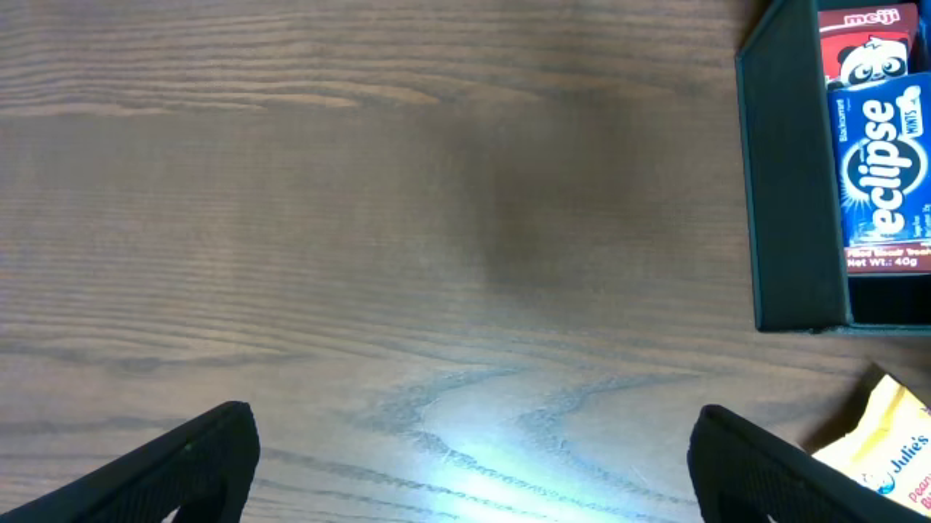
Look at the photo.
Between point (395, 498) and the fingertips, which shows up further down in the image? point (395, 498)
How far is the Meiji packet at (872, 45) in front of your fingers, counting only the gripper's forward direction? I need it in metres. 0.192
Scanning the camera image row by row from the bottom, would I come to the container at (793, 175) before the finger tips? no
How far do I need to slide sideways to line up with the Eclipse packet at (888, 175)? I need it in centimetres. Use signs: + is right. 19.2
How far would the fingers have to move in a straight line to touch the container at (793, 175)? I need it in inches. 9.4
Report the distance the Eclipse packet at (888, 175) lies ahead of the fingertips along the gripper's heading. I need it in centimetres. 14.0
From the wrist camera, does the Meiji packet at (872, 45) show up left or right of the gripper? right
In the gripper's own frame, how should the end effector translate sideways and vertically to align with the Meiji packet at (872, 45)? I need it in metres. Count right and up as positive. (0.205, 0.067)
